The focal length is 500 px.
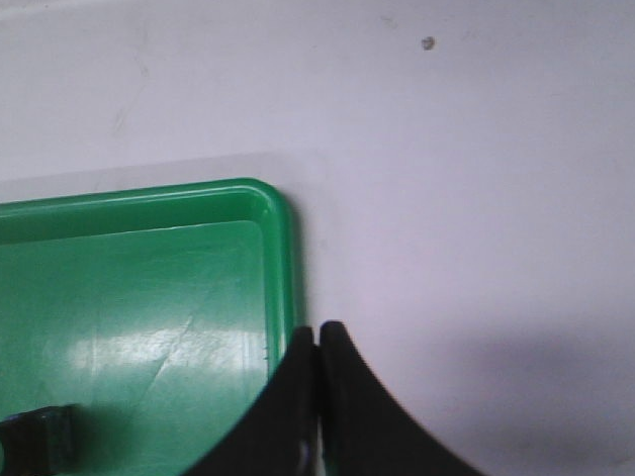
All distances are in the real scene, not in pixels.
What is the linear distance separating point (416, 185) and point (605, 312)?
132 mm

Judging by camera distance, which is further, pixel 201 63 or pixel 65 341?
pixel 201 63

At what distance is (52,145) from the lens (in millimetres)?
347

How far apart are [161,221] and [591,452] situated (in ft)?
0.93

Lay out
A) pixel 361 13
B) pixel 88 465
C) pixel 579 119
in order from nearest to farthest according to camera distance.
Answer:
1. pixel 88 465
2. pixel 579 119
3. pixel 361 13

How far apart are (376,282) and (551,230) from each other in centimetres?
11.1

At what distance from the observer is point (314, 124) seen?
33.4 centimetres

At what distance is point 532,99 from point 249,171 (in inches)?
7.51

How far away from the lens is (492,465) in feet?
0.92

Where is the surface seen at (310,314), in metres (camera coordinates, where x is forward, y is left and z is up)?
(0.306, 0.004, -0.047)

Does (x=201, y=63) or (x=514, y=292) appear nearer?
(x=514, y=292)

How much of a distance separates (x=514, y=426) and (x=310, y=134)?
8.44 inches

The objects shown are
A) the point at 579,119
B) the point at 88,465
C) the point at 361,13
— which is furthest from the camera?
the point at 361,13

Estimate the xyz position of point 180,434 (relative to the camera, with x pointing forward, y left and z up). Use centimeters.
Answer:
(29.7, 8.1, -11.5)

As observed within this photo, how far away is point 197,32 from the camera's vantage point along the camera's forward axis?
1.171 ft

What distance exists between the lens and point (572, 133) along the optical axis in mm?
319

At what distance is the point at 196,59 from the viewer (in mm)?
352

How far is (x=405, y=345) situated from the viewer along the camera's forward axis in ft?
0.98

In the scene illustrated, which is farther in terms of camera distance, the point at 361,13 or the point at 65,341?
the point at 361,13

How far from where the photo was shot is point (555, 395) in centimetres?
28.6

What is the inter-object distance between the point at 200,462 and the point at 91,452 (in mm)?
278

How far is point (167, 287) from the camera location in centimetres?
31.9

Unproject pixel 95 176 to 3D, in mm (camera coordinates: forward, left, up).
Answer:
(338, 150, 42)
